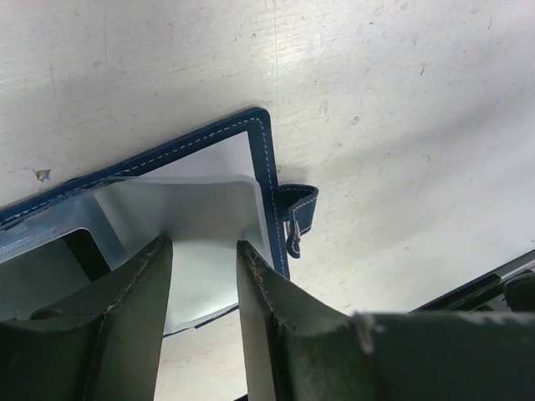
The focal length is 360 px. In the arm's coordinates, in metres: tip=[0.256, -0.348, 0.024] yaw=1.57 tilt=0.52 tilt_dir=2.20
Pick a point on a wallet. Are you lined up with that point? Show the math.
Wallet: pixel (195, 192)
Going straight down, the gripper lands at: (191, 229)
Gap right in the image ~ 0.003 m
Gap up in the image ~ 0.018 m
Image right, in the arm's axes = (cos(yaw), sin(yaw)) = (cos(1.57), sin(1.57)) = (0.001, 1.000)
Image up, in the arm's axes = (-sin(yaw), cos(yaw)) = (-1.000, 0.001)
Move = gap right * image right + gap up * image up = 0.003 * (0.001, 1.000) + 0.018 * (-1.000, 0.001) = (-0.018, 0.003) m
Goal = tip + move = (0.256, -0.348) + (-0.018, 0.003) = (0.238, -0.345) m
Length of the move = sqrt((-0.018)**2 + 0.003**2) = 0.018 m
Lined up (within 0.02 m)? 0.018 < 0.02, so yes
